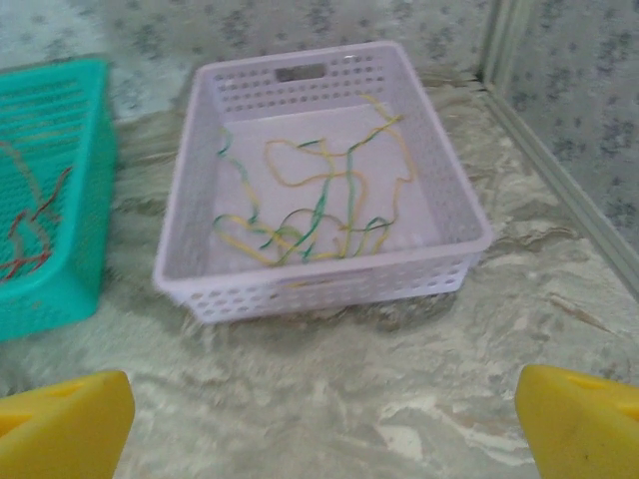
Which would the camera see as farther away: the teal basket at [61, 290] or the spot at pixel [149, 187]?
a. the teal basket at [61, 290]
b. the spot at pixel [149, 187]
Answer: b
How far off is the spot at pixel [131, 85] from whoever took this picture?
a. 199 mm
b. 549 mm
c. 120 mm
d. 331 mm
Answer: b
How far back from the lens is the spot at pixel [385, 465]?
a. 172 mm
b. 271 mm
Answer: b
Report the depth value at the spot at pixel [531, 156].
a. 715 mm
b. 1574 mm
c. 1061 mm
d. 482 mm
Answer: d
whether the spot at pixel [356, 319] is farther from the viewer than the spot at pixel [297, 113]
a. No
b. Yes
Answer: a
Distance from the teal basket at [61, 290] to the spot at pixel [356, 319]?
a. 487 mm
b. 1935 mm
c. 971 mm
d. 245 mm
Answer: d
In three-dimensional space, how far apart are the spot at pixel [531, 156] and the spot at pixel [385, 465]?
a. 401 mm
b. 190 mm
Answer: a
